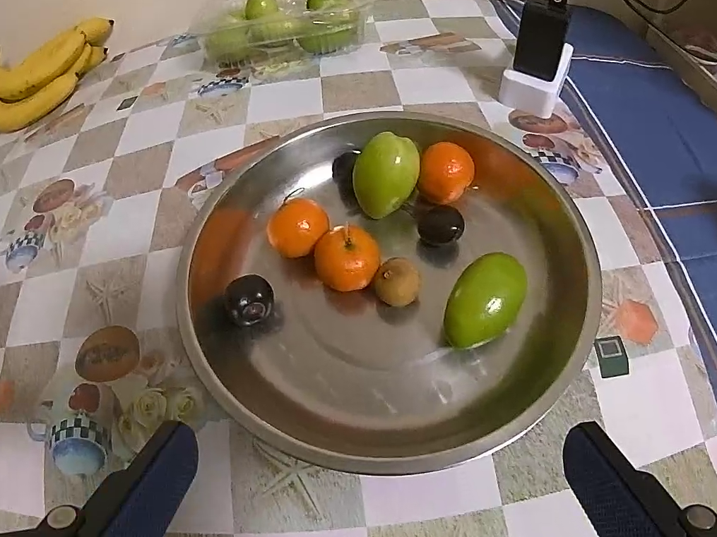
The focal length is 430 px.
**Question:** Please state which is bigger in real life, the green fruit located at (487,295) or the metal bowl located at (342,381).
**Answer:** The metal bowl.

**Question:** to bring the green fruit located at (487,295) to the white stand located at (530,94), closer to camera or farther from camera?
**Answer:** Farther.

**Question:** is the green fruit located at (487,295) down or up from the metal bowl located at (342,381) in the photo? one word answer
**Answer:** Up.

